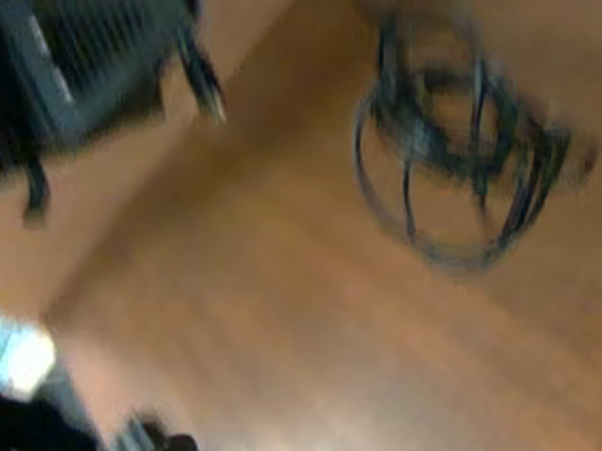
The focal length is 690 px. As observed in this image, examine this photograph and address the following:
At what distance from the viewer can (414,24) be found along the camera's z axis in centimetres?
86.2

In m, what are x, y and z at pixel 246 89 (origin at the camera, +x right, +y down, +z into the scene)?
(-0.075, -0.200, 1.043)

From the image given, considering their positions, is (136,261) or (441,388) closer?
(441,388)

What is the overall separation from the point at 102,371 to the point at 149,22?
2.326ft

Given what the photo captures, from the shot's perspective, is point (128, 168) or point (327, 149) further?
point (128, 168)

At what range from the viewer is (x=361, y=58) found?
89.6cm

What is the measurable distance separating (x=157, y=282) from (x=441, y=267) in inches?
17.00

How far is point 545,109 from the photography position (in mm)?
649

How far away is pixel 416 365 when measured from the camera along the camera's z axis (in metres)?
0.600

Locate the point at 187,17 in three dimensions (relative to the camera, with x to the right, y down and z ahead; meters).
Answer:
(-0.042, -0.079, 0.274)

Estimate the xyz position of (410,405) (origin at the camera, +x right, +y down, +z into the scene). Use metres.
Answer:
(0.095, 0.155, 0.584)

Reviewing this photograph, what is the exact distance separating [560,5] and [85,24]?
58.1 centimetres

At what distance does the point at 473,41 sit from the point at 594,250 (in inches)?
12.88

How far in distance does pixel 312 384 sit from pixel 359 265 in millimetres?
128

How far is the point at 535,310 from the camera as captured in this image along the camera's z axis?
0.550 meters

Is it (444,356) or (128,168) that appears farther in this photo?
(128,168)

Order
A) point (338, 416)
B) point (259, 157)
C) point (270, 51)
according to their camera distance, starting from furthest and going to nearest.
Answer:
point (270, 51)
point (259, 157)
point (338, 416)

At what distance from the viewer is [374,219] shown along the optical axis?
0.730 meters

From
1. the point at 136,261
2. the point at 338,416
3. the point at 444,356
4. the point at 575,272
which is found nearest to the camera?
the point at 575,272

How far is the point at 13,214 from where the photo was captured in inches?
40.32

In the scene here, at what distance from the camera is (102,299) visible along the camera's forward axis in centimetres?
99.9

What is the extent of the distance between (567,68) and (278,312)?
393 mm

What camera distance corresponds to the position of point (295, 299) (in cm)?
74.6
